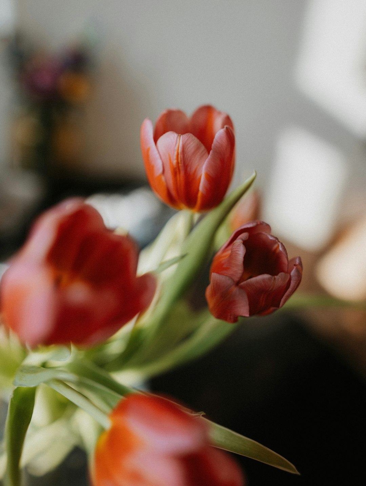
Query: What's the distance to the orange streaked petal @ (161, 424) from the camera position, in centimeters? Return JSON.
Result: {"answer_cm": 26.3}
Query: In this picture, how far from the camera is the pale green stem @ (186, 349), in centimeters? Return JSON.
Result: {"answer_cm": 44.9}
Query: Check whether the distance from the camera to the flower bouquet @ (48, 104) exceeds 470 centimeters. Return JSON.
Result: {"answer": false}
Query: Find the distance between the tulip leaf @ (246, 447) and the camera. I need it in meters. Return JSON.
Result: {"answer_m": 0.317}
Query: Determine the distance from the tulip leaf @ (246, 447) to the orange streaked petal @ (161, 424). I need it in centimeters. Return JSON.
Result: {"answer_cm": 7.2}
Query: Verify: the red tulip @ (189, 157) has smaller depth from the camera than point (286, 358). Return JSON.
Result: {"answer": true}
